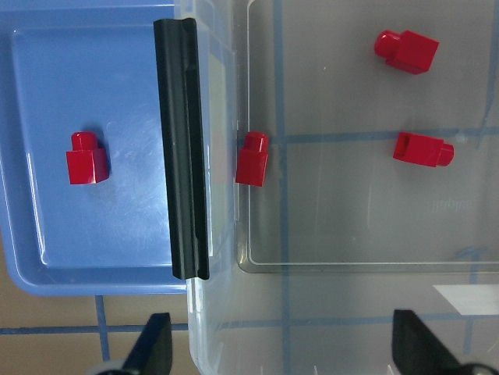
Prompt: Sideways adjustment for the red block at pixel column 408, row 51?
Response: 15 centimetres to the right.

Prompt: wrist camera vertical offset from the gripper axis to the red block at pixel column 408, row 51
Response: 17 centimetres up.

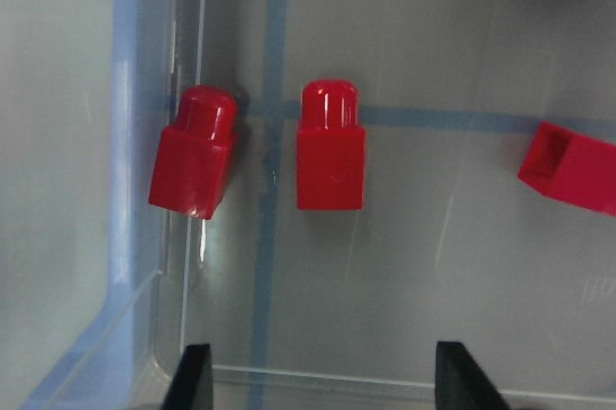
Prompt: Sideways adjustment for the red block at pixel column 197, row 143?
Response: 5 centimetres to the left.

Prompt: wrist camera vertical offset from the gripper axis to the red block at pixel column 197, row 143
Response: 7 centimetres up.

